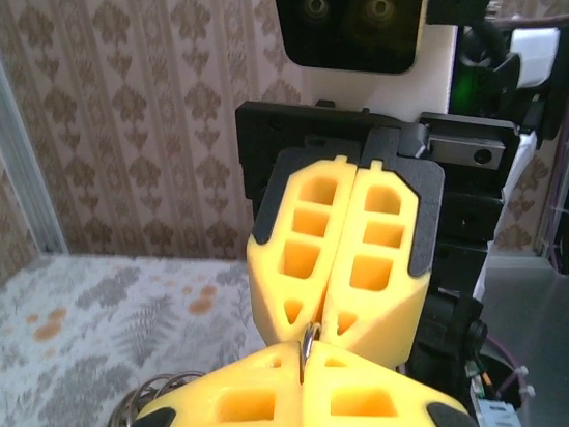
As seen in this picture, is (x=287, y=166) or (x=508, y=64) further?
(x=508, y=64)

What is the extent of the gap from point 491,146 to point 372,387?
10.1 cm

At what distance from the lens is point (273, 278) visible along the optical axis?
108 mm

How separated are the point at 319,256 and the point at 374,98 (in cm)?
6.9

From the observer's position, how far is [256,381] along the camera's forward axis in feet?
0.236

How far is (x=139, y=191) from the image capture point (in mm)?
824

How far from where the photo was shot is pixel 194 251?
0.872 m

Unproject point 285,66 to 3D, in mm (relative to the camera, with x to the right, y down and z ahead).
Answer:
(2, -242, 665)

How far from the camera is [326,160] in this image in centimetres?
13.0

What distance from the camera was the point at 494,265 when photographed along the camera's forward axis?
2.356ft

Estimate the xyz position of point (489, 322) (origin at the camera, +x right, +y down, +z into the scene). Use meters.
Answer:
(0.307, 0.163, 0.593)

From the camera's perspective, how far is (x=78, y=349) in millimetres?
599

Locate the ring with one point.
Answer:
(309, 338)

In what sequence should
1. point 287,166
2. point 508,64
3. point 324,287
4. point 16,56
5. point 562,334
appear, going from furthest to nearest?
point 16,56 → point 562,334 → point 508,64 → point 287,166 → point 324,287

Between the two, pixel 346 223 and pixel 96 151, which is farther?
pixel 96 151

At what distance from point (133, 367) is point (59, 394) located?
0.306 feet

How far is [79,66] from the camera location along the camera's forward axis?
2.371 feet

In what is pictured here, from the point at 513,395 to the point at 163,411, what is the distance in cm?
54.9
